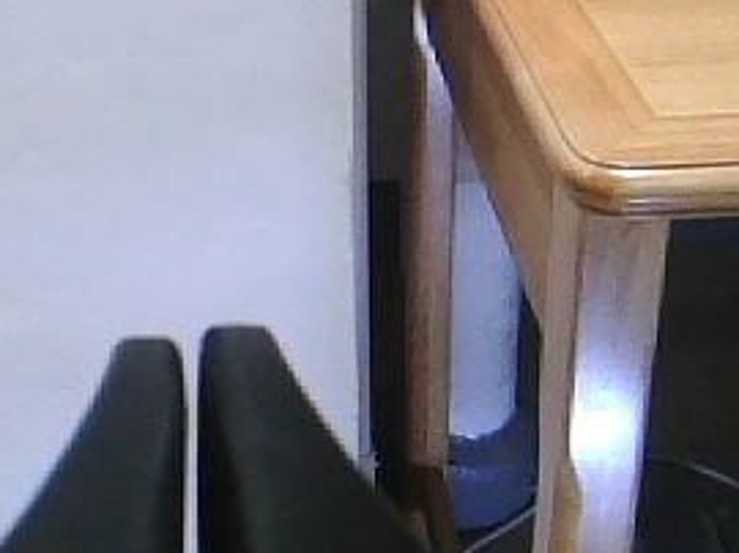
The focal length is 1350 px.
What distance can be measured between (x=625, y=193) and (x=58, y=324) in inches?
19.07

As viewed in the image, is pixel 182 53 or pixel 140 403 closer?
pixel 140 403

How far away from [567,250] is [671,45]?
0.377 feet

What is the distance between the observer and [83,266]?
901mm

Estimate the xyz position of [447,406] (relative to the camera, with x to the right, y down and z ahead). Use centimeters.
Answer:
(6.8, 11.5, 127.6)

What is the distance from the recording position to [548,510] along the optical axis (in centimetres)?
71.7

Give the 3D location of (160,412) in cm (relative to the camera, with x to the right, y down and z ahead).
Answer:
(-1.6, 1.0, 10.2)

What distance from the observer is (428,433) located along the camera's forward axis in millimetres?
1280

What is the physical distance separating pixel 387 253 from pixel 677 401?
19.26 inches

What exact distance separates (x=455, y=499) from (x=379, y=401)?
0.469 ft

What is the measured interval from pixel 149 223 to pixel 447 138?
270 millimetres

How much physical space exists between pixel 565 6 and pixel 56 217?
14.62 inches

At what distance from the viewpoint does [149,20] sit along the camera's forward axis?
31.65 inches

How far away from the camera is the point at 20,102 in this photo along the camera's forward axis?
2.703ft

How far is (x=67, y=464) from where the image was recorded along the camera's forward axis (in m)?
0.09

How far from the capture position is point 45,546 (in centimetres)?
8.4

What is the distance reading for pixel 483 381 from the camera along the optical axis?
1330 mm

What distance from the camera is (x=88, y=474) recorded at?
9.3 centimetres

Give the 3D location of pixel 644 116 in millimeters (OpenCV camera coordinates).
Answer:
(115, -68, 590)
